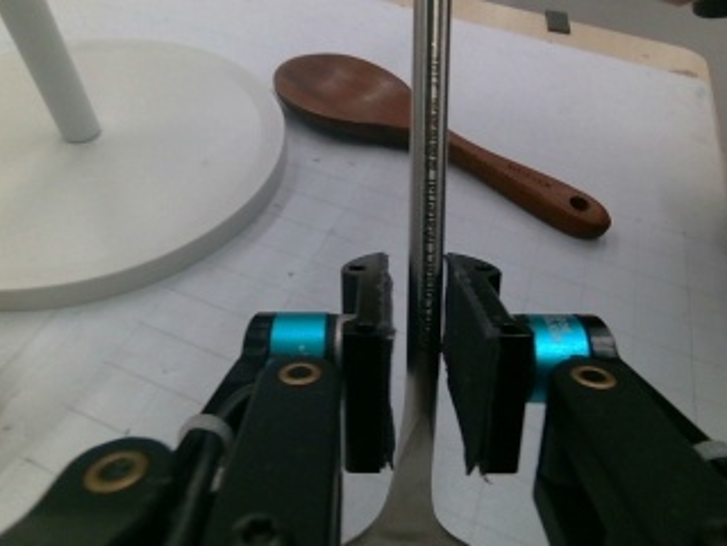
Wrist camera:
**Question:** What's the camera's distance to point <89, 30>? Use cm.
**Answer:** 34.9

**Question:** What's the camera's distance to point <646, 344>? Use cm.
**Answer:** 20.8

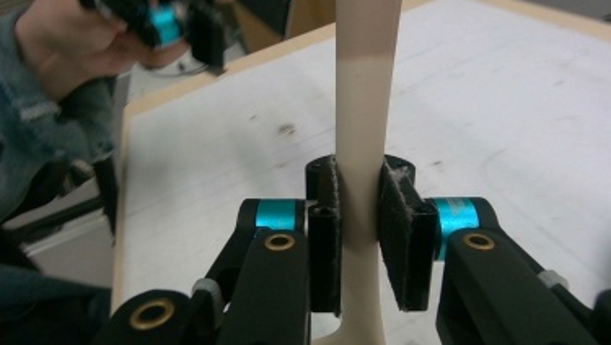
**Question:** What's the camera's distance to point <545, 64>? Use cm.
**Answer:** 34.5

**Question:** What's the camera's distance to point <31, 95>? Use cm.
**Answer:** 25.8

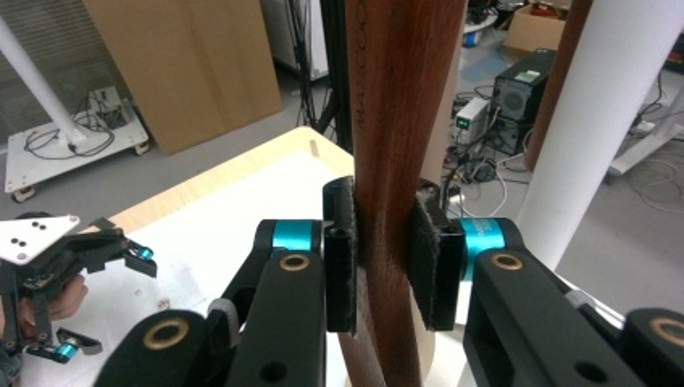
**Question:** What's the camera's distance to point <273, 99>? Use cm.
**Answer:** 207.4

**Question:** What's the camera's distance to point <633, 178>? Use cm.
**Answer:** 145.6

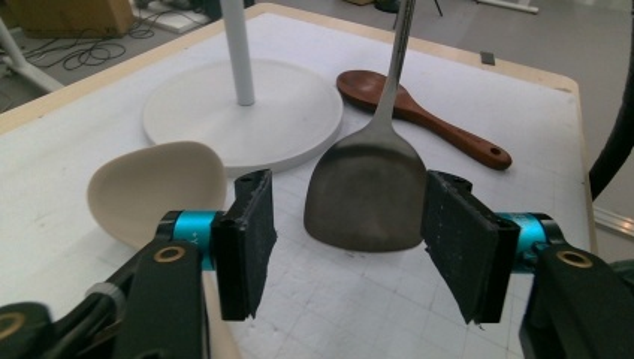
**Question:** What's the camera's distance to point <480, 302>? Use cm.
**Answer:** 7.5

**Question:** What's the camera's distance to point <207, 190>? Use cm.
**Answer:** 23.8

